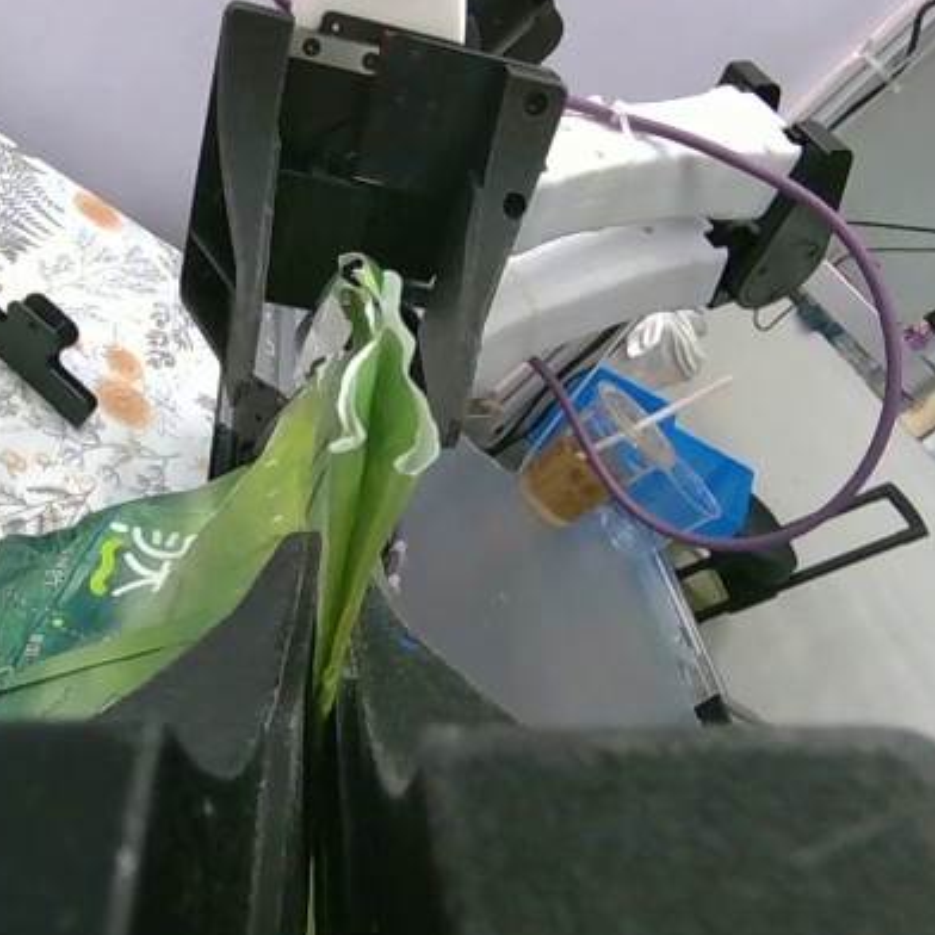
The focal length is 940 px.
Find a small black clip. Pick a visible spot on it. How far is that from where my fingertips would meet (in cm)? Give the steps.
Where the fingertips would meet: at (323, 558), depth ≈ 14.9 cm
Small black clip: at (29, 337), depth ≈ 50.7 cm
Forward = object depth - fingertip depth = 50.7 - 14.9 = 35.8 cm
Right of the fingertips ≈ -16.3 cm
Down from the fingertips ≈ -7.6 cm
Total distance = √(forward² + right² + down²) = √(35.8² + (-16.3)² + (-7.6)²) = 40.1 cm
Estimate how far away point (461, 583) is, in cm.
69.7
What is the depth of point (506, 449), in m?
0.92
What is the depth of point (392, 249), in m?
0.34
